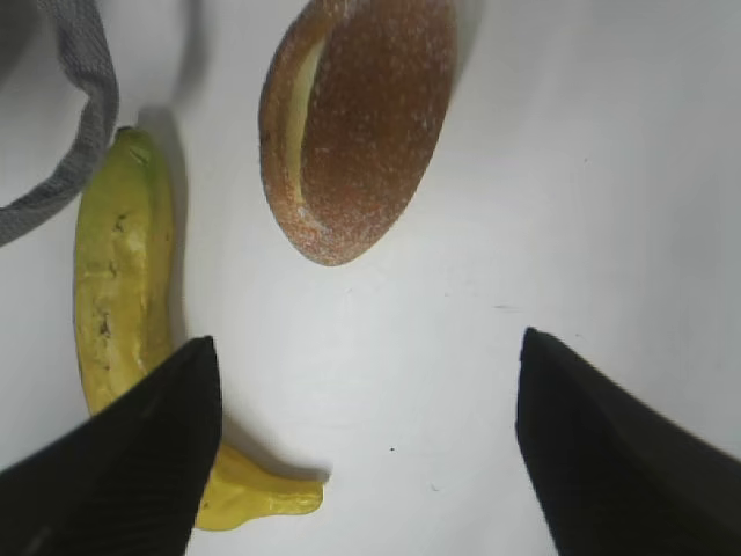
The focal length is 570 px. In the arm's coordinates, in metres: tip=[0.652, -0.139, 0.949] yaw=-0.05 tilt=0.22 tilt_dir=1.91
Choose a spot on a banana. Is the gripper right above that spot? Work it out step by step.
Banana: at (122, 289)
Going straight down, the gripper lands at: (388, 241)
Gap right in the picture ~ -0.117 m
Gap up in the picture ~ -0.019 m
Picture right, in the arm's axes = (cos(yaw), sin(yaw)) = (cos(-0.05), sin(-0.05)) = (0.999, -0.050)
Picture up, in the arm's axes = (-sin(yaw), cos(yaw)) = (0.050, 0.999)
Move = gap right * picture right + gap up * picture up = -0.117 * (0.999, -0.050) + (-0.019) * (0.050, 0.999) = (-0.118, -0.013) m
Target = tip + move = (0.652, -0.139) + (-0.118, -0.013) = (0.534, -0.152) m
Distance to move = sqrt((-0.118)**2 + (-0.013)**2) = 0.119 m
Lined up (within 0.02 m)? 0.119 >= 0.02, so no
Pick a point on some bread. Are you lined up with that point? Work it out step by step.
Bread: at (358, 121)
Going straight down, the gripper lands at: (388, 241)
Gap right in the picture ~ -0.010 m
Gap up in the picture ~ 0.054 m
Picture right, in the arm's axes = (cos(yaw), sin(yaw)) = (cos(-0.05), sin(-0.05)) = (0.999, -0.050)
Picture up, in the arm's axes = (-sin(yaw), cos(yaw)) = (0.050, 0.999)
Move = gap right * picture right + gap up * picture up = -0.010 * (0.999, -0.050) + 0.054 * (0.050, 0.999) = (-0.007, 0.054) m
Target = tip + move = (0.652, -0.139) + (-0.007, 0.054) = (0.645, -0.085) m
Distance to move = sqrt((-0.007)**2 + 0.054**2) = 0.054 m
Lined up (within 0.02 m)? 0.054 >= 0.02, so no
